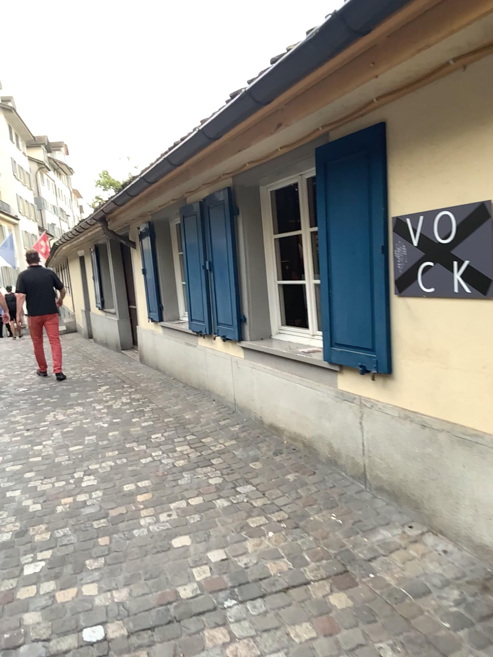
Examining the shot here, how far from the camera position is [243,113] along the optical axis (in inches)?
120

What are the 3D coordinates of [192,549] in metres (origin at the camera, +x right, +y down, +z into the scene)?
(-0.26, 1.07, 2.63)

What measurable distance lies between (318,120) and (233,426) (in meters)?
2.51

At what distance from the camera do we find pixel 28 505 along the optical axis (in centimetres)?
327

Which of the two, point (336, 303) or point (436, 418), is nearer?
point (436, 418)

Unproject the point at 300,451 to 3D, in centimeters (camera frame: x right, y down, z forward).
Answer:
(36, 85, 373)

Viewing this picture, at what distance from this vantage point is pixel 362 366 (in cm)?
298

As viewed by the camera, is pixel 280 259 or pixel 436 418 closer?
pixel 436 418

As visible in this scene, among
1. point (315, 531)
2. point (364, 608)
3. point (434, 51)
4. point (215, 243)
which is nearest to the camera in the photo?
point (434, 51)

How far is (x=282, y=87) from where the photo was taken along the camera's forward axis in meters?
2.58

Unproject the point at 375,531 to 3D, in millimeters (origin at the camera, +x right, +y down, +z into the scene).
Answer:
(619, 995, 2666)

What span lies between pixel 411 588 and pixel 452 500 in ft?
1.45

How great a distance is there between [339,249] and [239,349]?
5.61 ft

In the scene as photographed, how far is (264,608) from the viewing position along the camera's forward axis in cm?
218

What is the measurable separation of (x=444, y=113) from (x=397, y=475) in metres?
1.74

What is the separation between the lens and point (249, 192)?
14.3 ft

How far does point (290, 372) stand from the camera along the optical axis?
385cm

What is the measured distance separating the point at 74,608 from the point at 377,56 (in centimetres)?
254

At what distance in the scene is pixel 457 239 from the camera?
7.49 feet

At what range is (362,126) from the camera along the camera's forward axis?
280 centimetres

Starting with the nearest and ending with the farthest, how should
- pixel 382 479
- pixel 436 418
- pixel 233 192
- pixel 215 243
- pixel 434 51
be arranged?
1. pixel 434 51
2. pixel 436 418
3. pixel 382 479
4. pixel 233 192
5. pixel 215 243

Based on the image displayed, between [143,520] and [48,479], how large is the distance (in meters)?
1.02
